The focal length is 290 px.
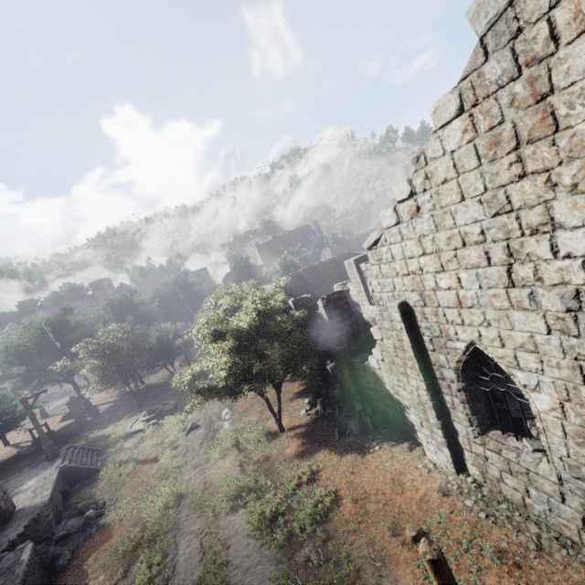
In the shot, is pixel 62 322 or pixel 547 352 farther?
pixel 62 322

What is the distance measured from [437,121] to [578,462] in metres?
7.31

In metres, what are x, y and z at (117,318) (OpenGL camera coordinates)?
(-27.90, -4.15, -46.62)

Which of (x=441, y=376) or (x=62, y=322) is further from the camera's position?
(x=62, y=322)

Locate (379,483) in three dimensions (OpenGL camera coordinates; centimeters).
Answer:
(303, -665, -1016)

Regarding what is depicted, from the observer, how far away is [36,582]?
10938 mm

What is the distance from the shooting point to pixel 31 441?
32.1 metres

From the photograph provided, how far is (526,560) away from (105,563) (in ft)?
47.7

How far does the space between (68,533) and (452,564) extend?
54.5 feet

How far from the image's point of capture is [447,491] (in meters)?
8.94

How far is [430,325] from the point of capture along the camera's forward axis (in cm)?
813

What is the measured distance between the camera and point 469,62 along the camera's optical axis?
187 inches

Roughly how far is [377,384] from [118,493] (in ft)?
50.8

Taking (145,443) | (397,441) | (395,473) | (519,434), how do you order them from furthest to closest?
(145,443)
(397,441)
(395,473)
(519,434)

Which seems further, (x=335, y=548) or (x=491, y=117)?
(x=335, y=548)

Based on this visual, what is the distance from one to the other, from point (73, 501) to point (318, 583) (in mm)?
16642

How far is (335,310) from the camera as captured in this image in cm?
1385

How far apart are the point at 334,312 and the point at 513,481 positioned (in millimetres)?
8284

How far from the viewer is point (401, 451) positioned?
36.8 ft

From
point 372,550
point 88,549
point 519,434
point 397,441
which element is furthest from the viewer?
point 88,549

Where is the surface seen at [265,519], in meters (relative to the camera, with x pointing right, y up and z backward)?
(-0.98, -8.25, -10.62)

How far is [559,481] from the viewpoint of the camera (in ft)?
21.1

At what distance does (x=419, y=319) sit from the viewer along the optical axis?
27.7 feet
